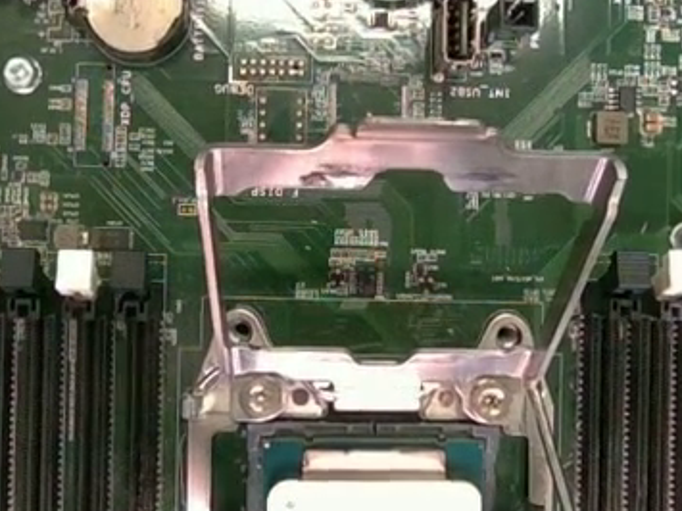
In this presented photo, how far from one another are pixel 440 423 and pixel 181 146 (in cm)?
7.8

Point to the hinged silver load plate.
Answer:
[406,162]

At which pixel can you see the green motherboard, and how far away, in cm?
(292, 70), 15.9 cm

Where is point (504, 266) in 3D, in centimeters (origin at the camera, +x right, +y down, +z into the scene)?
(3.4, 0.2, 16.2)

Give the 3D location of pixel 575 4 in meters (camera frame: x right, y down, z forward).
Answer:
(0.050, -0.054, 0.162)

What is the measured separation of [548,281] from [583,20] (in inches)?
2.23

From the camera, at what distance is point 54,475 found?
0.508 ft

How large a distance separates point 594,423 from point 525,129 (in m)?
0.063

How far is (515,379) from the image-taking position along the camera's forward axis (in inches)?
6.24

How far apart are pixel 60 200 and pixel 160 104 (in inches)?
1.14

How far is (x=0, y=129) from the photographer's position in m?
0.156

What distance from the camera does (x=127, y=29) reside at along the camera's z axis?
0.151 m

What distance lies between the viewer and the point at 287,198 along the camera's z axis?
15.9cm

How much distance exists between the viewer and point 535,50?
0.531 ft

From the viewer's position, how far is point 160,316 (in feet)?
0.515

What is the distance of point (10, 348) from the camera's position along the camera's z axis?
0.501 ft
